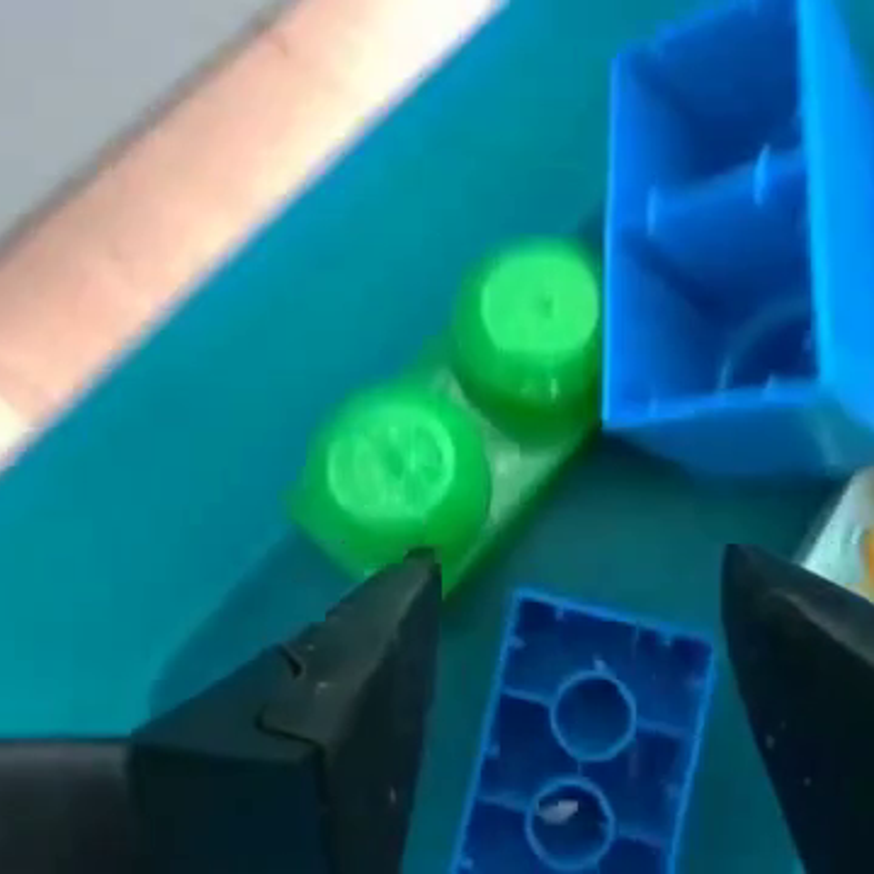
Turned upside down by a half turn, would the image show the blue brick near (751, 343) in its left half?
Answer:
yes
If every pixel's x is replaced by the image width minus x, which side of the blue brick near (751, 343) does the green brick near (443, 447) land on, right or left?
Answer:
right
